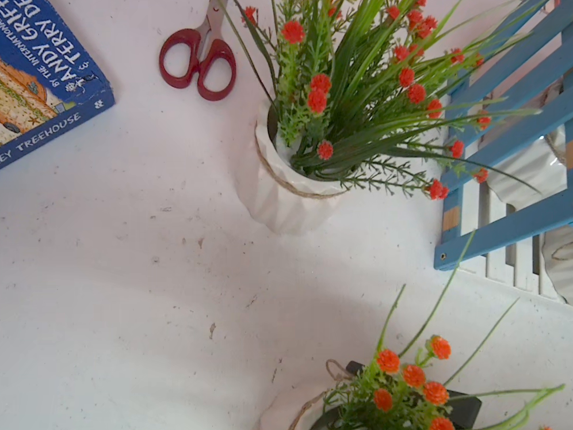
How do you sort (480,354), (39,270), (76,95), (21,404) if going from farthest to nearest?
(480,354) > (76,95) > (39,270) > (21,404)

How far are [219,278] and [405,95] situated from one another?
0.582 ft

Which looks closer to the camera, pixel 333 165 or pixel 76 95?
pixel 333 165

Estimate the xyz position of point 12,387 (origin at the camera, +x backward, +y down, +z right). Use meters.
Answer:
(-0.237, 0.102, -0.172)

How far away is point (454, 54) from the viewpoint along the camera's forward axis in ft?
0.70

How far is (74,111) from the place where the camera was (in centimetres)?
28.8

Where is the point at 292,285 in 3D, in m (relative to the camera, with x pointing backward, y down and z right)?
(-0.310, 0.054, 0.005)

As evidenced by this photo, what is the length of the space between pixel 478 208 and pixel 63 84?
360mm

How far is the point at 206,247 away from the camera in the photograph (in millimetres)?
301

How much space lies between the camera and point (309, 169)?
0.881 feet

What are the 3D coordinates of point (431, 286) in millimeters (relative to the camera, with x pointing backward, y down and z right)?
(-346, 63, 133)

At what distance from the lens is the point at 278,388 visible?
0.921 ft

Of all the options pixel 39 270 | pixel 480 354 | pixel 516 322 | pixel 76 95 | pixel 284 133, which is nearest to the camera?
pixel 284 133

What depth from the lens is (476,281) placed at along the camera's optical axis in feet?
1.19

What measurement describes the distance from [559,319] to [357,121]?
0.32 meters

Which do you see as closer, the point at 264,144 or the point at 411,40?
the point at 411,40

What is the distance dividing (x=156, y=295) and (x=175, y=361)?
47 millimetres

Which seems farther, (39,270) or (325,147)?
(39,270)

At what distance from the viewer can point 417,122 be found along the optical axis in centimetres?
20.8

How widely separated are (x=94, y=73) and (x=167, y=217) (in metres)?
0.11

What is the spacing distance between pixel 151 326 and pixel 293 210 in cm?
12.7

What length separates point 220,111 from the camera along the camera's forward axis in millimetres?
343

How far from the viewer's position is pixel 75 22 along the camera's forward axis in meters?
0.33
